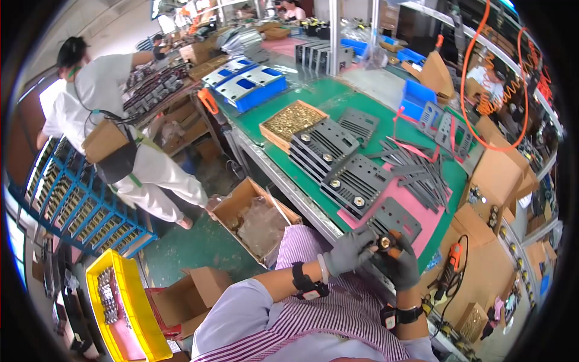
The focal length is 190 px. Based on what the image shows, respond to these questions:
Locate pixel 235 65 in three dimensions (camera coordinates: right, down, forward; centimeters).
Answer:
(-32.4, -69.0, 95.2)

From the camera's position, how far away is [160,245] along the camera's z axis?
4.001 feet

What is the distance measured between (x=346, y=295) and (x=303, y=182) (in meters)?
0.36

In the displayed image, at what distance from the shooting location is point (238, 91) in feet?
2.50

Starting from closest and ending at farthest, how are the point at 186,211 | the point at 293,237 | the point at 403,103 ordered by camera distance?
the point at 293,237 < the point at 403,103 < the point at 186,211

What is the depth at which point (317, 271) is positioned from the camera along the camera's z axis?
33.2cm

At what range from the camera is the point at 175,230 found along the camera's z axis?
129.8 cm

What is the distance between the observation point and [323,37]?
1.41 metres

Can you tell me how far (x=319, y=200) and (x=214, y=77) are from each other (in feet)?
3.02

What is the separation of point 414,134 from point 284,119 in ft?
1.84

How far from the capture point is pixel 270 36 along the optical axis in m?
1.58

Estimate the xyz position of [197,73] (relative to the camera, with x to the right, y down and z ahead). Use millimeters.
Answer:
(-692, -803, 1127)

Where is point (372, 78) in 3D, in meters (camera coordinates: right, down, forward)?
(0.507, -0.599, 0.913)

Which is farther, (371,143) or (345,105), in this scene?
(345,105)

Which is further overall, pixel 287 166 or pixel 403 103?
pixel 403 103

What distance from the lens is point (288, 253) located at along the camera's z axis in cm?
57.1

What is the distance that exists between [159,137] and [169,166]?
51.1cm

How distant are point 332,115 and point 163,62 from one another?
295.4 centimetres

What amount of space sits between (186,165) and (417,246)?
5.757 feet

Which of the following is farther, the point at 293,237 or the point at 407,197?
the point at 293,237

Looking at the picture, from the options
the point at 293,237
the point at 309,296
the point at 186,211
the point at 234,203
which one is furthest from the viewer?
the point at 186,211

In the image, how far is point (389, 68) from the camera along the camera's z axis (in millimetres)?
1013

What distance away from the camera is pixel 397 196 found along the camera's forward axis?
49.9 cm
